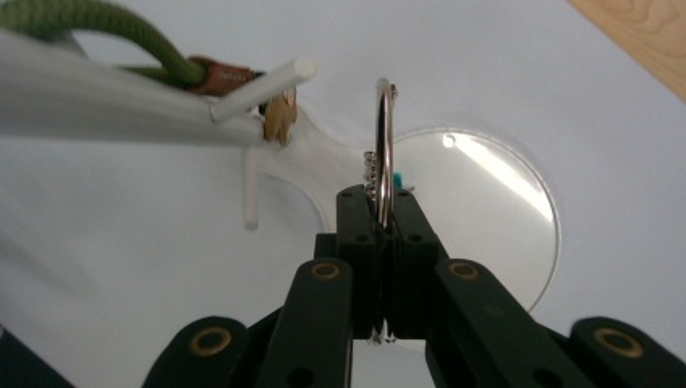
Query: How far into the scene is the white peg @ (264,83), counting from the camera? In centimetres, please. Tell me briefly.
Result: The camera sees the white peg @ (264,83) at a depth of 11.2 centimetres.
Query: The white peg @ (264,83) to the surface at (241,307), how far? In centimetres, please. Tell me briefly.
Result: Going straight from the white peg @ (264,83) to the surface at (241,307) covers 23.0 centimetres.
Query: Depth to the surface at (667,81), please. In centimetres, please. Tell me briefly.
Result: In this image, the depth of the surface at (667,81) is roughly 23.9 centimetres.
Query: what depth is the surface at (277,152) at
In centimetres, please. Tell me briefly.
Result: Looking through the camera, the surface at (277,152) is about 26.1 centimetres away.
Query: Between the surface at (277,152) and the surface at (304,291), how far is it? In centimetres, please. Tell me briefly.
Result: Between the surface at (304,291) and the surface at (277,152), the distance is 20.6 centimetres.
